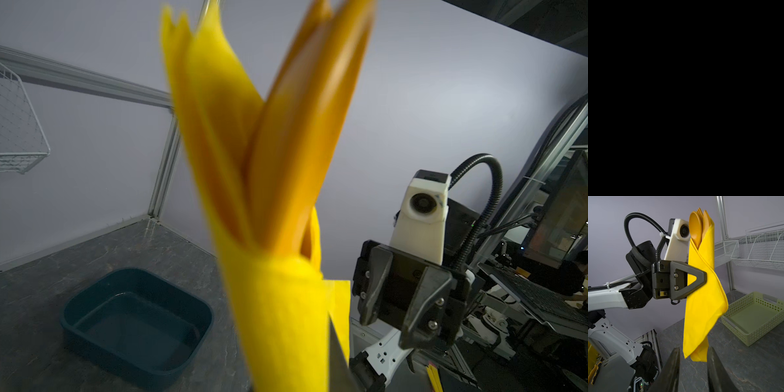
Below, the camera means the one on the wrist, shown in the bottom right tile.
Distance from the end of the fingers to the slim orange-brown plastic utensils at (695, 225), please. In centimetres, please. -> 16.0 centimetres
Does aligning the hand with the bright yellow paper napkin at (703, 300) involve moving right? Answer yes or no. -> yes
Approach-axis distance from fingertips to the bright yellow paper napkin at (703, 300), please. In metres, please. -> 0.068 metres
